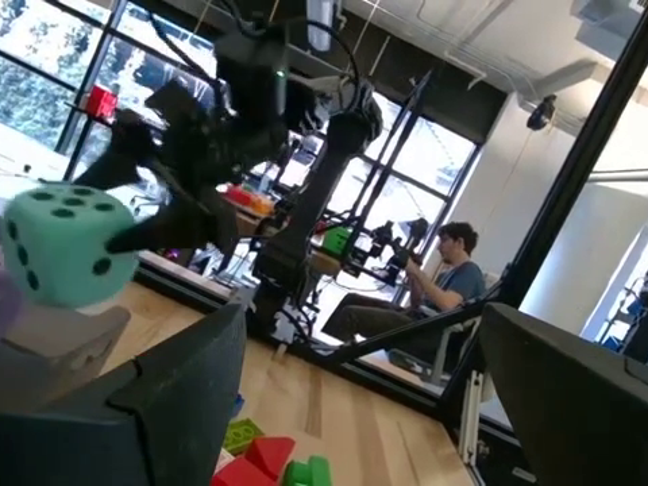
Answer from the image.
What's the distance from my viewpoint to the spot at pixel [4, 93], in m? 4.303
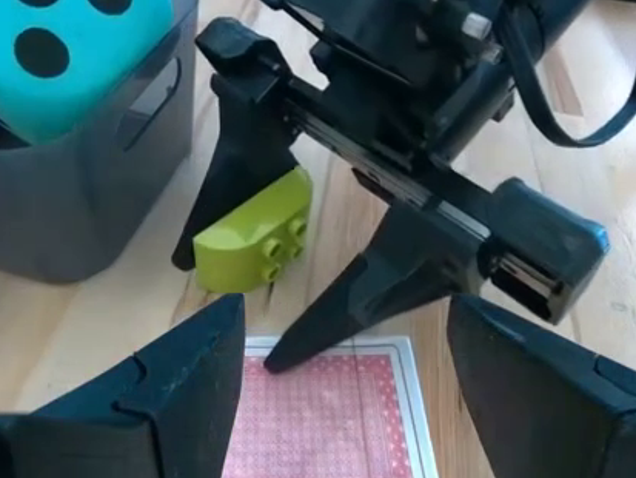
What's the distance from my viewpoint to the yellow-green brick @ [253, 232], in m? 0.205
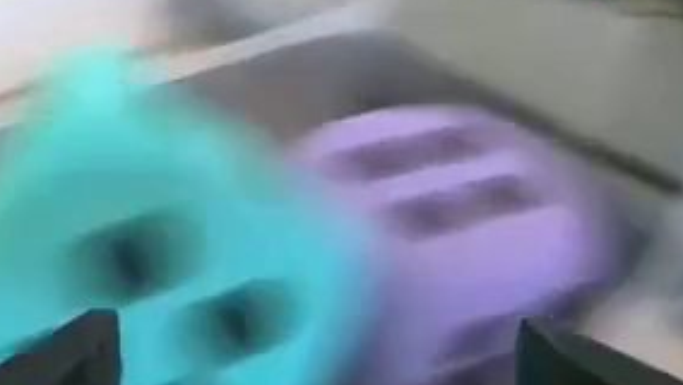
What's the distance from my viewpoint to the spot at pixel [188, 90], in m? 0.259
